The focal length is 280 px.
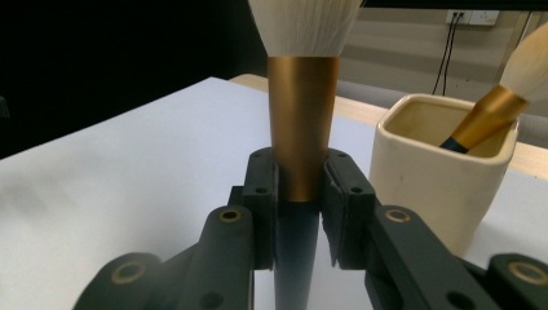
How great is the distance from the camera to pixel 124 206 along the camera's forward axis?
0.323 metres

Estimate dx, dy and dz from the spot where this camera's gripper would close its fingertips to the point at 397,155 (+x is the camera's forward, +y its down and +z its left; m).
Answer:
(0.082, -0.006, -0.077)

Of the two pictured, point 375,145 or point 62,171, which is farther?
point 62,171

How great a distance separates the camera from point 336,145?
381mm

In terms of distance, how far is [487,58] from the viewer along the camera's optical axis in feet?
3.791

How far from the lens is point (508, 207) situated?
26.9 cm

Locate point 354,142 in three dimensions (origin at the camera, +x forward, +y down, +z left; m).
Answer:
(0.381, -0.016, -0.110)

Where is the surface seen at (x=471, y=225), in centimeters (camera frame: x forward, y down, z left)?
(19.3, 4.9, -13.7)

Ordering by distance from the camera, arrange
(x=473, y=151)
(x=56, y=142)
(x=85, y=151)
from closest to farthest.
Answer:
(x=473, y=151) < (x=85, y=151) < (x=56, y=142)

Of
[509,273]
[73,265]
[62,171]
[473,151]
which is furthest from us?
[62,171]

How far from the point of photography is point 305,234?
91mm

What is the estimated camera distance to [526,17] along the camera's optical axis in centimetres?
102.6

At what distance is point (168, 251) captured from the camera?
26.4cm

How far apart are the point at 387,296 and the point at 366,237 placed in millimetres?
15

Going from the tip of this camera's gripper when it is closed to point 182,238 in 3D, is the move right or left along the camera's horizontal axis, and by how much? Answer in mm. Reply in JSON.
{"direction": "left", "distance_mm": 98}

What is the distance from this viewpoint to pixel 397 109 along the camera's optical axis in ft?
0.745

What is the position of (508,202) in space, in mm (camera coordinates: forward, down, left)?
(273, 47, -231)

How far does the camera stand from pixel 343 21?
63 mm

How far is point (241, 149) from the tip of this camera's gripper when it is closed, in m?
0.289

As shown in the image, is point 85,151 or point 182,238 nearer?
point 182,238

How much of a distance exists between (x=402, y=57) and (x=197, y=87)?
1142 millimetres

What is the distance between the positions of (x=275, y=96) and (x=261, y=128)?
366 mm

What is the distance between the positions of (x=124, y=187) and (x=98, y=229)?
0.065 meters

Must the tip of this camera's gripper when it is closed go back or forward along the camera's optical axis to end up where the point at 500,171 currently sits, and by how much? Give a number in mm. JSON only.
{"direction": "forward", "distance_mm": 54}

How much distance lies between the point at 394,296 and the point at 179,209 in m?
0.282

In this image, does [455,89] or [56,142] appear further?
[455,89]

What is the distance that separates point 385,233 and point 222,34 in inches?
47.62
